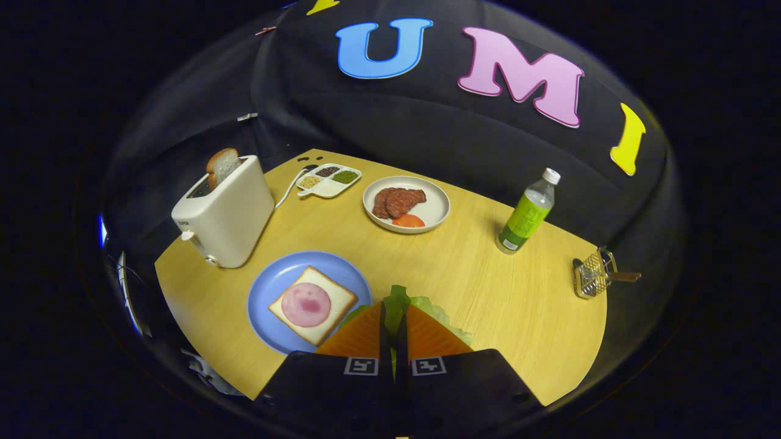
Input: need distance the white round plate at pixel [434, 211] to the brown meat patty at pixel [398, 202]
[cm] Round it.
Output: 9 cm
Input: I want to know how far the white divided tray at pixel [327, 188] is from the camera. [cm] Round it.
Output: 50 cm
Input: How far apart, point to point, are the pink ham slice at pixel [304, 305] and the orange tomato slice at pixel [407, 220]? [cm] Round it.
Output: 28 cm
